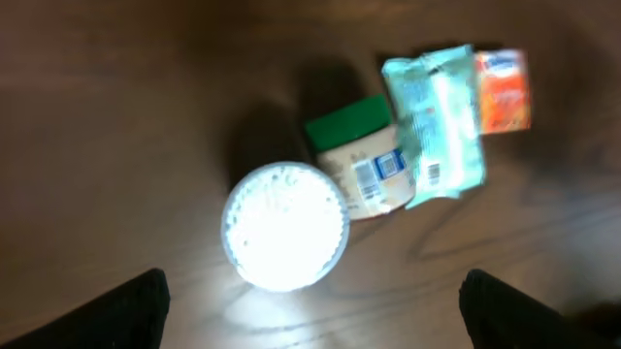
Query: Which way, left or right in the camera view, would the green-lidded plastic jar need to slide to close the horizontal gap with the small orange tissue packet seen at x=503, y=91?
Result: Right.
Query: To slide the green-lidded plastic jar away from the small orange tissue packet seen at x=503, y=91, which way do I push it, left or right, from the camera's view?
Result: Left.
